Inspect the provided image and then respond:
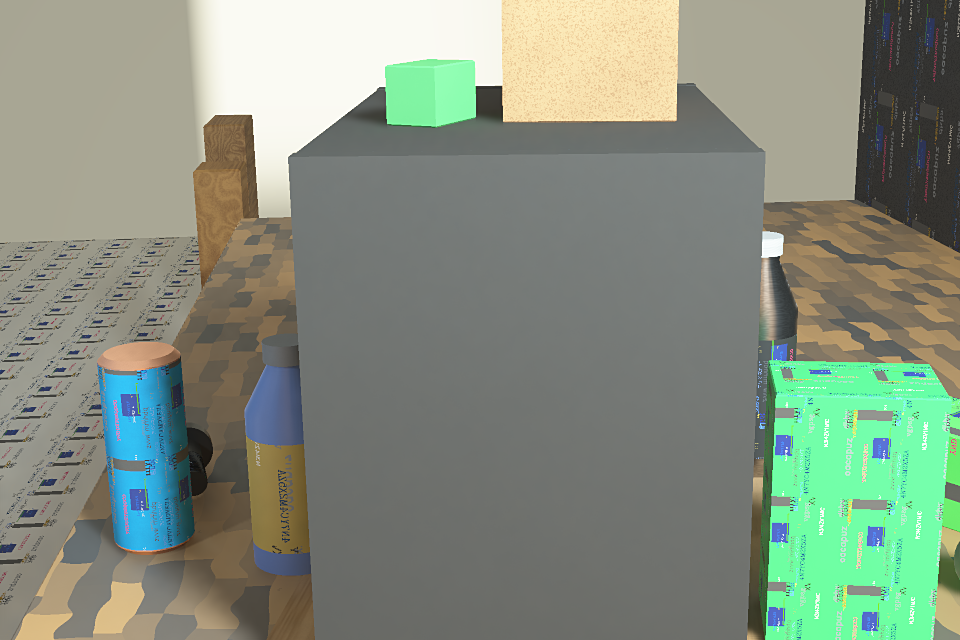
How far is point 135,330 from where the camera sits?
4.05m

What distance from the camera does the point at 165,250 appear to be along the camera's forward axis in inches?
203.01

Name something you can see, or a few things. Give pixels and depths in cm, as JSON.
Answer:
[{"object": "block", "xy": [430, 92], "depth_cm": 73.1}, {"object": "can", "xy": [146, 447], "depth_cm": 86.6}]

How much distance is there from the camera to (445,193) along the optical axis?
2.091 feet

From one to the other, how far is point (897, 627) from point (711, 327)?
22.8 centimetres

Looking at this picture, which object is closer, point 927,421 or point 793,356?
point 927,421

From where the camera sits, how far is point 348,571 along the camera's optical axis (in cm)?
69.2

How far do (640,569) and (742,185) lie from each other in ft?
0.66

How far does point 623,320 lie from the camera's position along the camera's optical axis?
649 mm

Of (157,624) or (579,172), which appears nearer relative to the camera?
(579,172)

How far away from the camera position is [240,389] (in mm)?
1226

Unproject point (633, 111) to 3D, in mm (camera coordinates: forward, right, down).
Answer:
(743, 85, -115)

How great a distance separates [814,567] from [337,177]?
1.121 feet

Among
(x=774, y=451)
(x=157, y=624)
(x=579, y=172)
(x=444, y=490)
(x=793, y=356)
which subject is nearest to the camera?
(x=579, y=172)

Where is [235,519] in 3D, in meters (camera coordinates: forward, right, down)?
(0.943, -0.172, 0.140)

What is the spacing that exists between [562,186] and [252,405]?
29.9cm

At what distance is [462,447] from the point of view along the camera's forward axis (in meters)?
0.67

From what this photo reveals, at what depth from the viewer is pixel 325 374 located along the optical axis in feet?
2.18
